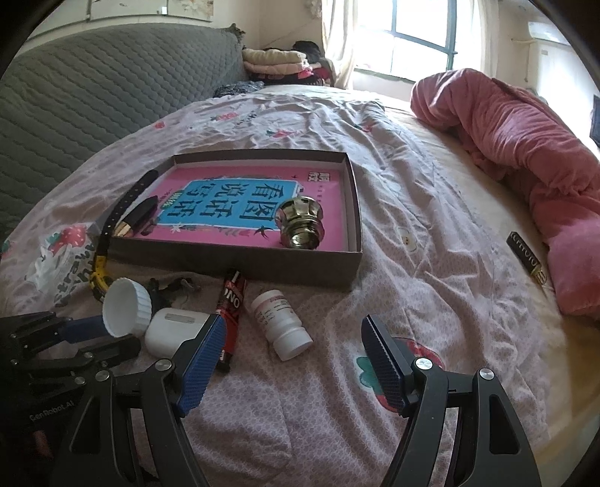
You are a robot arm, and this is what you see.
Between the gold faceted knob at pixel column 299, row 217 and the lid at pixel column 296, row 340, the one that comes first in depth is the lid.
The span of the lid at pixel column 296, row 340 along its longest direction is 0.024m.
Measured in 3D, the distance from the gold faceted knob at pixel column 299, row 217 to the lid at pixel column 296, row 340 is 0.095m.
